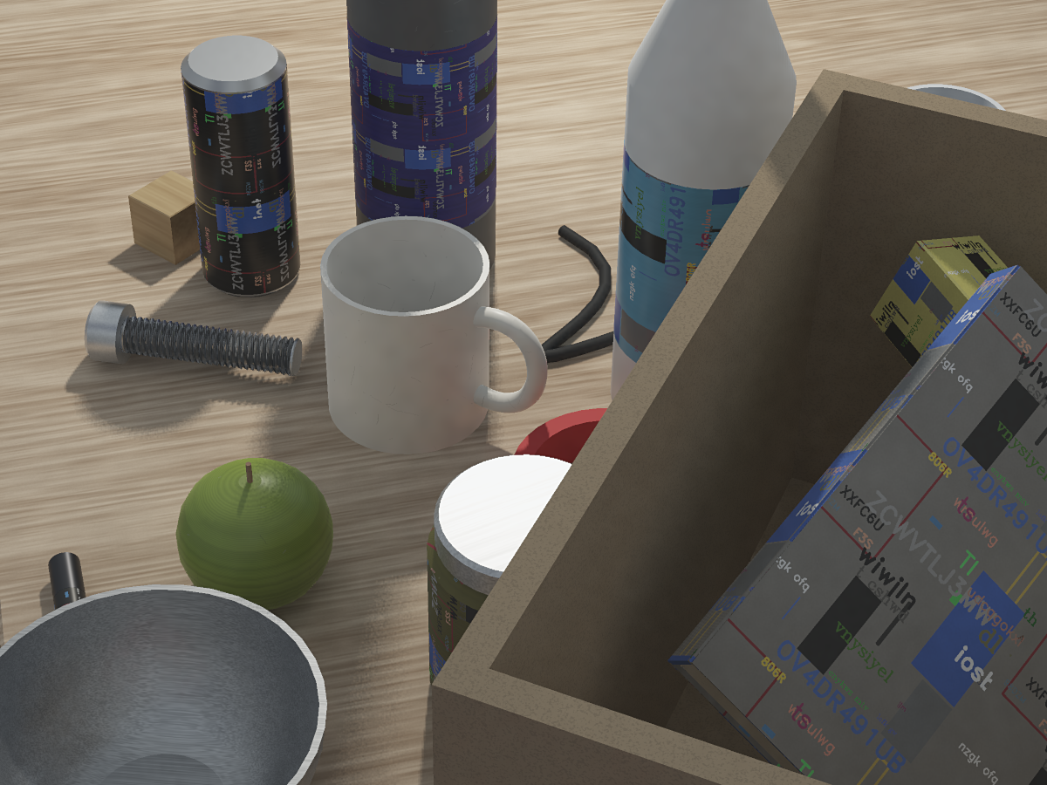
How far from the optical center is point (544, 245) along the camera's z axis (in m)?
1.14

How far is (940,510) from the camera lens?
743 mm

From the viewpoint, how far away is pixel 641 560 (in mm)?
739

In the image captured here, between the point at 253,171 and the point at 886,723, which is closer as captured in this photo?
the point at 886,723

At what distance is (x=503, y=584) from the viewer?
62.3cm

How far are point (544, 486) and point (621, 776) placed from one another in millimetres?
265

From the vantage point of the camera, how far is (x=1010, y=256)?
862mm

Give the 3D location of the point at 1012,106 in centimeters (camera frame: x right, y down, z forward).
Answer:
(30.1, -17.6, 125.5)

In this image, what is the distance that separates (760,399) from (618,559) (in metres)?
0.18

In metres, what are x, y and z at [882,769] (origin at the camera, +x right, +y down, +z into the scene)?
(0.127, 0.133, 0.722)

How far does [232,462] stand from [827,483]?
29.1 centimetres

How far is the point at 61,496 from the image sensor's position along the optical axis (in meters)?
0.97

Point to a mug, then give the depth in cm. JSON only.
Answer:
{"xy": [415, 354], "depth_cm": 96.0}

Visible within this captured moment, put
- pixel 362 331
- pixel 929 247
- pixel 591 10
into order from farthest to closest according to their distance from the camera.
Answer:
pixel 591 10 > pixel 362 331 > pixel 929 247

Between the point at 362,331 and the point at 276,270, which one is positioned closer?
the point at 362,331

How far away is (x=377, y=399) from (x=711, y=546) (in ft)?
0.68

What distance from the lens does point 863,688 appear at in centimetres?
72.3

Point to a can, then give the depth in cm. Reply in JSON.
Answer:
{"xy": [242, 164], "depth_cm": 103.6}

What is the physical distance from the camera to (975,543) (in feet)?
2.45
